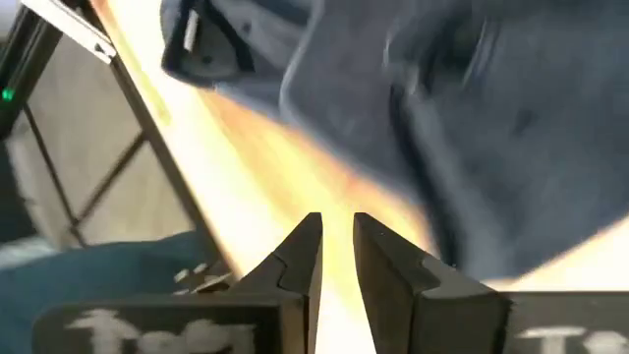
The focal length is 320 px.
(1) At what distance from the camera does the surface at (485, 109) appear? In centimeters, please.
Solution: About 17.2 centimeters from the camera.
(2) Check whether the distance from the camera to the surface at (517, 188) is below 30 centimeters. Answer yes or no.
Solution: yes
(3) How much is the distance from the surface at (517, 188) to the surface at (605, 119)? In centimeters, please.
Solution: The distance is about 5.6 centimeters.
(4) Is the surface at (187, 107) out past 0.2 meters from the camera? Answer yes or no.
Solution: yes
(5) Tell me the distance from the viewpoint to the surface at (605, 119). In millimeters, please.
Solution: Roughly 160 millimeters.
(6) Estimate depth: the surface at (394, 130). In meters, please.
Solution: Estimated at 0.182 meters.
